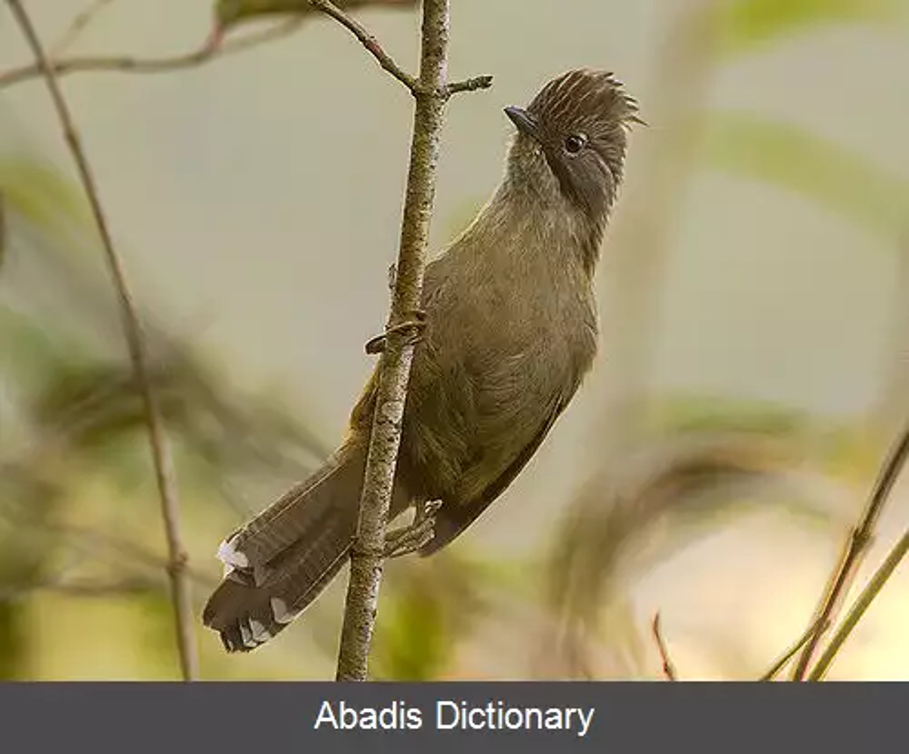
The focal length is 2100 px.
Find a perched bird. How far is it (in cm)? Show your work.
Position in the image: (460, 364)
Opposite edges: (253, 647), (635, 108)
Apparent size = √((635 − 253)² + (647 − 108)²) = 661 px
Physical size ≈ 19.5 cm
Depth = focal length × physical size ÷ apparent size = 2100 × 19.5 ÷ 661 = 62.0 cm
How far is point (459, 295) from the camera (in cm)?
60.6
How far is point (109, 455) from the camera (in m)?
0.55
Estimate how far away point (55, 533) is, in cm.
53.0
